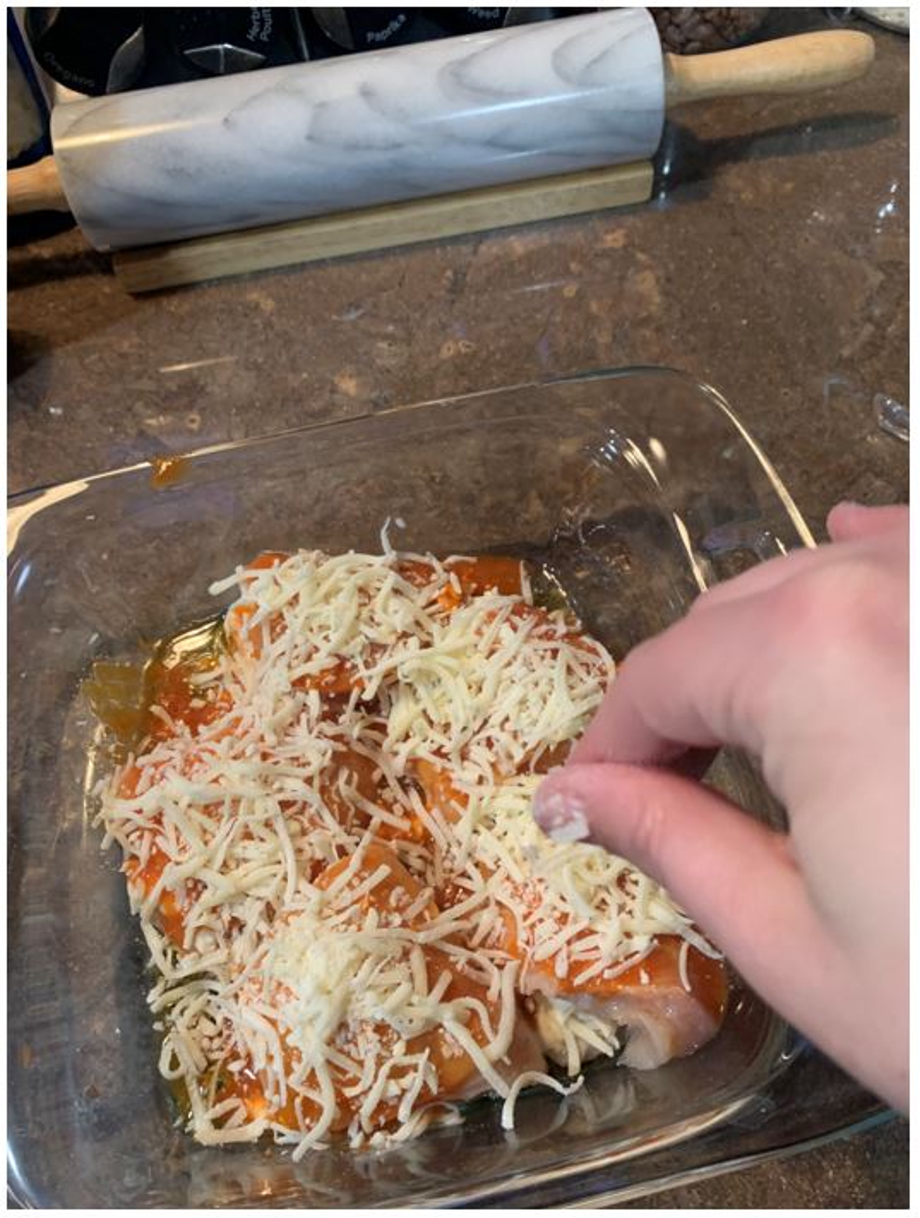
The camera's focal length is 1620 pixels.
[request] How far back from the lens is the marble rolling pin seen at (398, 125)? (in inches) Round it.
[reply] 26in
